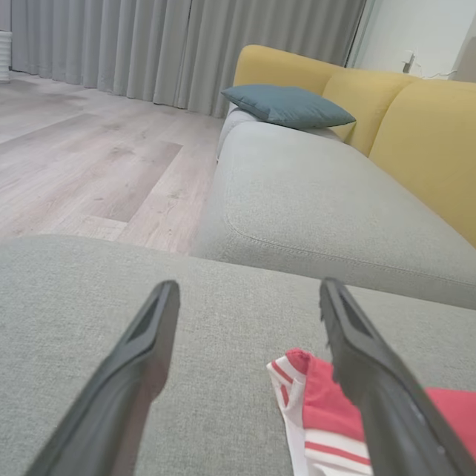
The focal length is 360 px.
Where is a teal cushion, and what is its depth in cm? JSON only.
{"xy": [281, 104], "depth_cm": 155.5}
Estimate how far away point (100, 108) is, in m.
2.697
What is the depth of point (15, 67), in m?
3.287
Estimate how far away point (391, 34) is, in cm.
237.2
